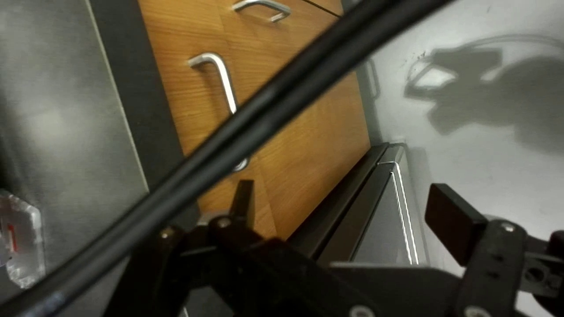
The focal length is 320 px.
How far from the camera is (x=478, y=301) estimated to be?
0.072 metres

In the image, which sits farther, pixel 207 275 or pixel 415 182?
pixel 415 182

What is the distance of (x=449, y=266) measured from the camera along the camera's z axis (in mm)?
1028

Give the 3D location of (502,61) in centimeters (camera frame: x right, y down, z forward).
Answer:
(57.4, -25.3, 84.3)

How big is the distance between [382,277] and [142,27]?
0.209 meters

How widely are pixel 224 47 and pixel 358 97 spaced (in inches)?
23.68

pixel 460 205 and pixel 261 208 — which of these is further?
pixel 261 208

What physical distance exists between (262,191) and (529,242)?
0.834 feet

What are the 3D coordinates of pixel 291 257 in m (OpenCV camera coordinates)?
(0.003, 0.028, 0.090)

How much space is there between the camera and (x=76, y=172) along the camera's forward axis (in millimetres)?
224

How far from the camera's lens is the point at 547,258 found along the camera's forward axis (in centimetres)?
10.9

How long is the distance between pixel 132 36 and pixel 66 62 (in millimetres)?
43

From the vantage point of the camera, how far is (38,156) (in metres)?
0.240

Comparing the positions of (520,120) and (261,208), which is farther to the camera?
(520,120)

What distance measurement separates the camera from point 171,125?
0.221m

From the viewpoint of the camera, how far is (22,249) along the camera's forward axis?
263mm

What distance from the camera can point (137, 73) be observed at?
204 millimetres

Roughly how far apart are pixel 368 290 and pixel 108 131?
182 mm

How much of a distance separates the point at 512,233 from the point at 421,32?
94.1 centimetres

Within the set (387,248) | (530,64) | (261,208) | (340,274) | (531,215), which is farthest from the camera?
(531,215)

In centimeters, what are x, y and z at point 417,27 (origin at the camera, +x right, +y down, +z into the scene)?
(38.2, -37.0, 91.5)

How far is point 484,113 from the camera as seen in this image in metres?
0.888

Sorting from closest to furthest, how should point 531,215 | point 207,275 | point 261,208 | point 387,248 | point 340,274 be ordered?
point 340,274
point 207,275
point 261,208
point 387,248
point 531,215
